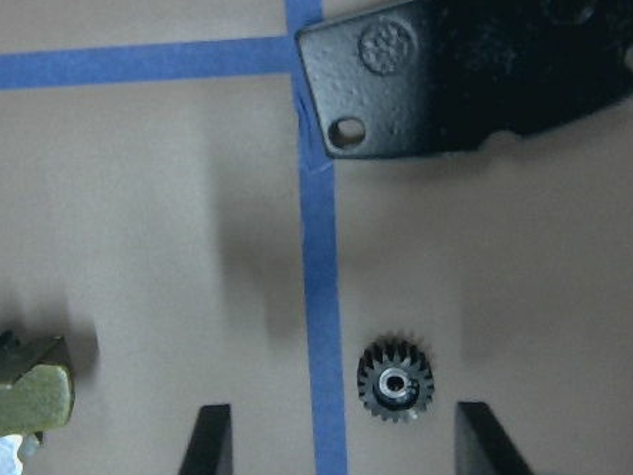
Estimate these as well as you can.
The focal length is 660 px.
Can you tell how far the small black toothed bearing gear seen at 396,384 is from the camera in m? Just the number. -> 0.189
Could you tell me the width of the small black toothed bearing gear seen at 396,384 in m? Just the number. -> 0.021
